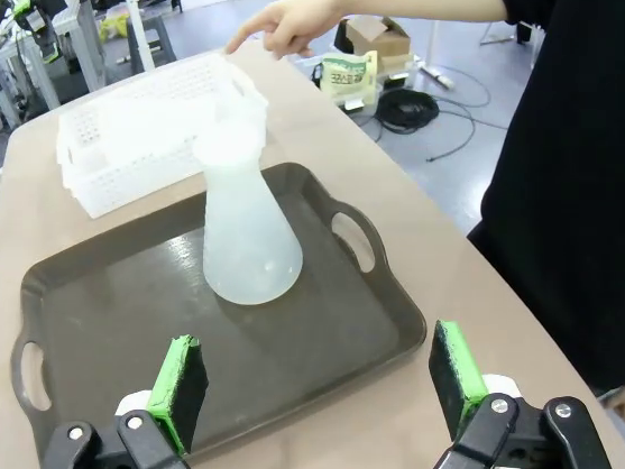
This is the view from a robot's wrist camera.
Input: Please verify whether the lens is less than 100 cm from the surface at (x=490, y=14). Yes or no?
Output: yes
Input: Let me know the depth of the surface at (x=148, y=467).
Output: 7.1 cm
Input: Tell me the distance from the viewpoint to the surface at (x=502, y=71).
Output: 243.9 cm
